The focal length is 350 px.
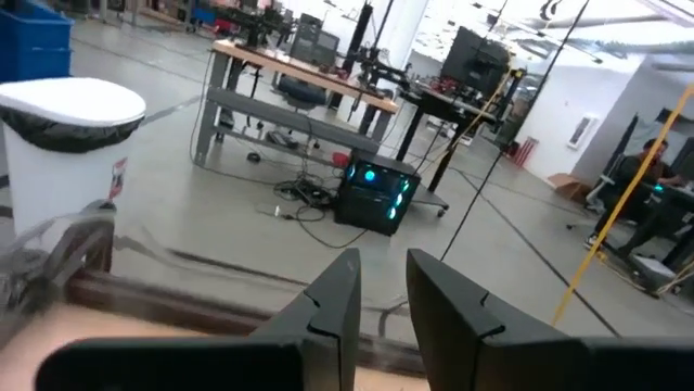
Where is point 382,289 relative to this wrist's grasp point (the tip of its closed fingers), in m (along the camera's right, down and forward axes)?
(0.164, 0.469, 1.799)

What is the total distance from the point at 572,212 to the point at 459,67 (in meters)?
3.475

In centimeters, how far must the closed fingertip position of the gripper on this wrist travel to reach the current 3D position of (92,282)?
25.0

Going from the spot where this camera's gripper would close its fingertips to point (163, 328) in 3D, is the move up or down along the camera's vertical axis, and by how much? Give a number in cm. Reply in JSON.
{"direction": "down", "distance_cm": 7.7}

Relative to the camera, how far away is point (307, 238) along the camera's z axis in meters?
2.129

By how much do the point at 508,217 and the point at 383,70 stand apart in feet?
7.066

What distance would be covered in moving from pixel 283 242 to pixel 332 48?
178.8cm

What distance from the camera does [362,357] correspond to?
29.3 centimetres

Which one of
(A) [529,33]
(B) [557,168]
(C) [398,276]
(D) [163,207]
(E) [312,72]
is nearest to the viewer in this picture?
(D) [163,207]

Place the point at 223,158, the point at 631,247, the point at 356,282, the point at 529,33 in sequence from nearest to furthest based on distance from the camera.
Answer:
1. the point at 356,282
2. the point at 223,158
3. the point at 631,247
4. the point at 529,33

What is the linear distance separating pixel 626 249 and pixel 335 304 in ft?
14.475

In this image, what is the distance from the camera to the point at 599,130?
5119mm

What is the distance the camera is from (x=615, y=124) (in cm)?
499.1

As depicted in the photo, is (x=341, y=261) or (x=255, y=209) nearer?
(x=341, y=261)

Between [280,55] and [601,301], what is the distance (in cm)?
312.1

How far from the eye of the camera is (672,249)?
3.541m

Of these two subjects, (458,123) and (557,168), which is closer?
(458,123)

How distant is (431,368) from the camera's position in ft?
0.276

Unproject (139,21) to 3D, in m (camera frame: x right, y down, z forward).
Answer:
(-3.346, -2.826, 5.519)

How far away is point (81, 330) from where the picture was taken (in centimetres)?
23.6

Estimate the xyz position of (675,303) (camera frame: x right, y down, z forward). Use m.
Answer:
(3.045, 0.975, 3.263)

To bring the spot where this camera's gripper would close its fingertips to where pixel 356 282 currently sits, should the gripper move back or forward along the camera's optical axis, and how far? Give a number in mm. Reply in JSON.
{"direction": "back", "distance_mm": 27}

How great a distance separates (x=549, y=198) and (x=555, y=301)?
10.374 feet

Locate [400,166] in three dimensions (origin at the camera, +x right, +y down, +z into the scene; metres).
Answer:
(0.344, -0.222, 2.398)

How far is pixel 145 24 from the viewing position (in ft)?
18.302

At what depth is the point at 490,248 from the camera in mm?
2922

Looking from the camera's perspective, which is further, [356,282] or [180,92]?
[180,92]
